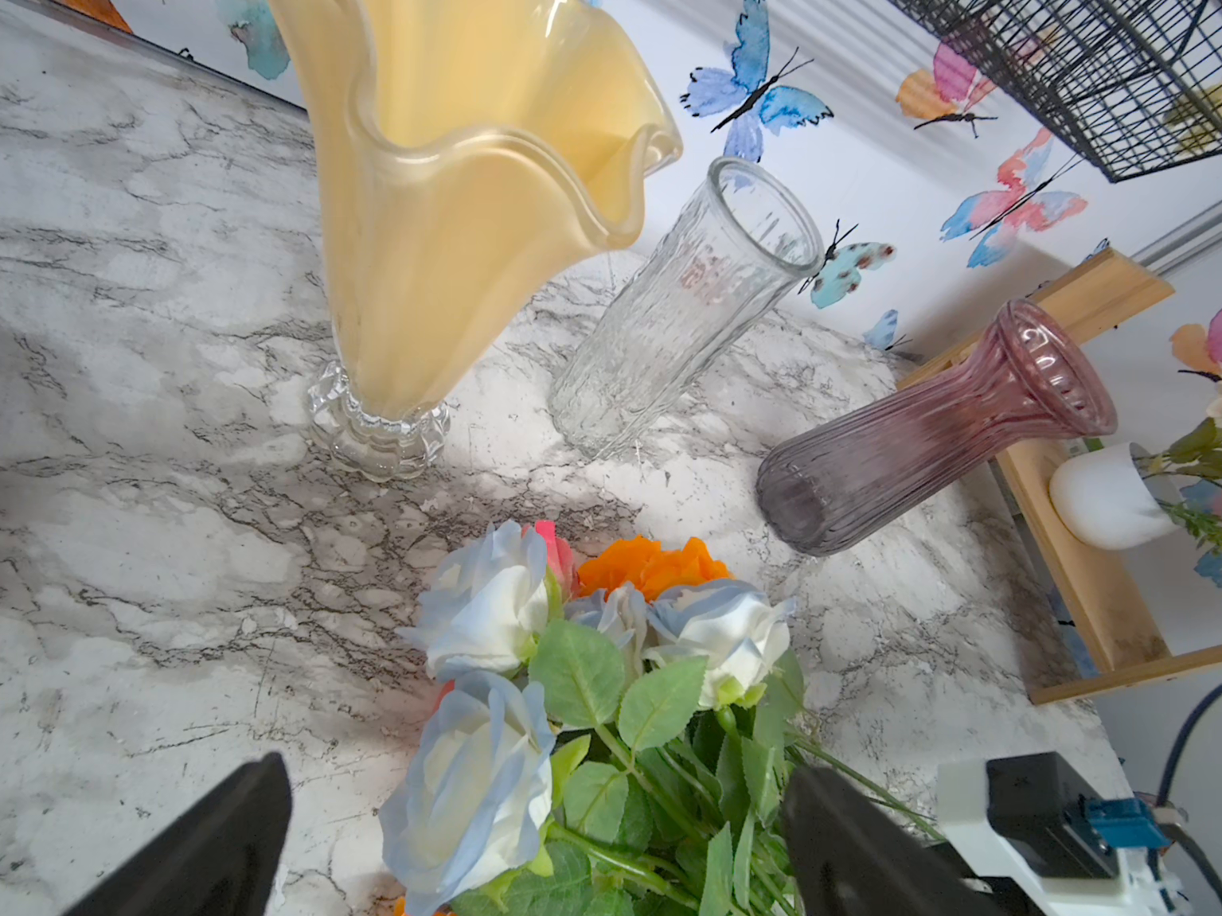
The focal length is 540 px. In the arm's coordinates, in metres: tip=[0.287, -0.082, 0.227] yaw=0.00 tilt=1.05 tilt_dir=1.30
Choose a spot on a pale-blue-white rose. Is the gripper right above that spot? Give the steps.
Pale-blue-white rose: pixel (466, 810)
Spot straight below the gripper: (390, 803)
Gap right in the image ≈ 0.021 m
Gap up in the image ≈ -0.002 m
Image right, in the arm's axes = (cos(yaw), sin(yaw)) = (cos(0.00), sin(0.00)) = (1.000, 0.000)
Image up, in the arm's axes = (-sin(yaw), cos(yaw)) = (0.000, 1.000)
Move = gap right · image right + gap up · image up = 0.021 · (1.000, 0.000) + (-0.002) · (0.000, 1.000) = (0.021, -0.002) m
New position = tip + move = (0.287, -0.082) + (0.021, -0.002) = (0.308, -0.084) m
Distance to move = √(0.021² + (-0.002)²) = 0.021 m
Lined up (within 0.02 m)? 0.021 ≥ 0.02, so no
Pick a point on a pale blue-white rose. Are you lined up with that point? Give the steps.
Pale blue-white rose: pixel (715, 621)
Spot straight below the gripper: (390, 803)
Gap right in the image ≈ 0.118 m
Gap up in the image ≈ 0.062 m
Image right, in the arm's axes = (cos(yaw), sin(yaw)) = (cos(0.00), sin(0.00)) = (1.000, 0.000)
Image up, in the arm's axes = (-sin(yaw), cos(yaw)) = (0.000, 1.000)
Move = gap right · image right + gap up · image up = 0.118 · (1.000, 0.000) + 0.062 · (0.000, 1.000) = (0.118, 0.062) m
New position = tip + move = (0.287, -0.082) + (0.118, 0.062) = (0.405, -0.020) m
Distance to move = √(0.118² + 0.062²) = 0.133 m
Lined up (within 0.02 m)? 0.133 ≥ 0.02, so no
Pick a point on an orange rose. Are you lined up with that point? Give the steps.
Orange rose: pixel (630, 562)
Spot straight below the gripper: (390, 803)
Gap right in the image ≈ 0.131 m
Gap up in the image ≈ 0.117 m
Image right, in the arm's axes = (cos(yaw), sin(yaw)) = (cos(0.00), sin(0.00)) = (1.000, 0.000)
Image up, in the arm's axes = (-sin(yaw), cos(yaw)) = (0.000, 1.000)
Move = gap right · image right + gap up · image up = 0.131 · (1.000, 0.000) + 0.117 · (0.000, 1.000) = (0.131, 0.117) m
New position = tip + move = (0.287, -0.082) + (0.131, 0.117) = (0.418, 0.035) m
Distance to move = √(0.131² + 0.117²) = 0.176 m
Lined up (within 0.02 m)? 0.176 ≥ 0.02, so no
